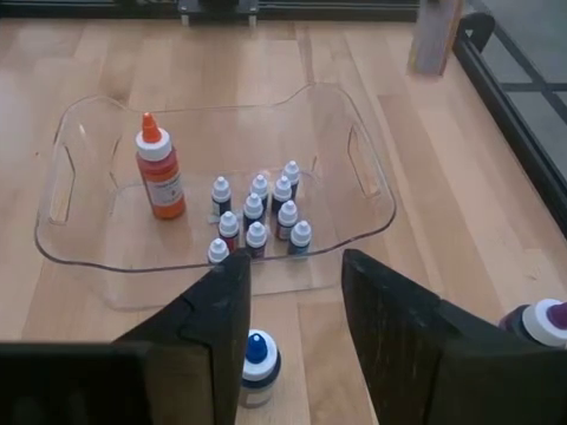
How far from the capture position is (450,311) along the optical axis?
0.071m

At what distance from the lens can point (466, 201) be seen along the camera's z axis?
44.2 centimetres

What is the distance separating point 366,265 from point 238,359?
3.8cm

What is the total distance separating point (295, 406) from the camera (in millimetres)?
296

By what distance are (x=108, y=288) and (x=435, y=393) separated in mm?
332

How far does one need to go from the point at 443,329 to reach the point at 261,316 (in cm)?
28.5

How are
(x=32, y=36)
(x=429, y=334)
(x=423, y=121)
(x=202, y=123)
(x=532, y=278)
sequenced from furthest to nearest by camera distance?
(x=32, y=36) → (x=423, y=121) → (x=202, y=123) → (x=532, y=278) → (x=429, y=334)

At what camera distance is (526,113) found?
81.60 inches

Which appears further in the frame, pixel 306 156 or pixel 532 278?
pixel 306 156

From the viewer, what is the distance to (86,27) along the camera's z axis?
0.591 meters

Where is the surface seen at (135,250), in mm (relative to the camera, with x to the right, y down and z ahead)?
(-143, 37, 361)

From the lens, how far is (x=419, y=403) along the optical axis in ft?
0.214

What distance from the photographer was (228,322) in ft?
0.244

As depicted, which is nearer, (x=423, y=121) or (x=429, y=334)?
(x=429, y=334)

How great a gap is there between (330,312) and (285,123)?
0.252 metres

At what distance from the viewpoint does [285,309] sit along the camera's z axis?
13.48 inches

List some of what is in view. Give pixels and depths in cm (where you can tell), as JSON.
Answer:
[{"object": "larger red bottle", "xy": [160, 171], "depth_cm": 32.7}, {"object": "blue-capped bottle", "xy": [256, 368], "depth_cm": 23.0}, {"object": "clear plastic tray", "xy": [364, 207]}, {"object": "purple-capped bottle", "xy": [545, 321], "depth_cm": 26.5}]

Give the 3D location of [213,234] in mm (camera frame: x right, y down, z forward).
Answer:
(-71, 22, 381)
